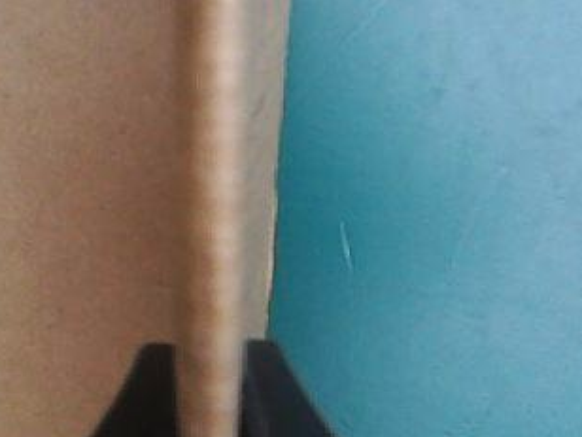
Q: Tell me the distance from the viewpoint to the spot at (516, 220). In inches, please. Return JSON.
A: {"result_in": 7.8}
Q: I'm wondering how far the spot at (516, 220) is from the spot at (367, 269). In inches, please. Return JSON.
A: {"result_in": 1.3}
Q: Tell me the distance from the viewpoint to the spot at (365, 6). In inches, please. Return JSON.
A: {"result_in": 7.3}
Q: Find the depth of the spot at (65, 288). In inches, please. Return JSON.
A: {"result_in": 7.5}
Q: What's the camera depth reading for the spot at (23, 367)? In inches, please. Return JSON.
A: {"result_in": 7.7}
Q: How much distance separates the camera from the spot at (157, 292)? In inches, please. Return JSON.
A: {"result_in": 7.4}
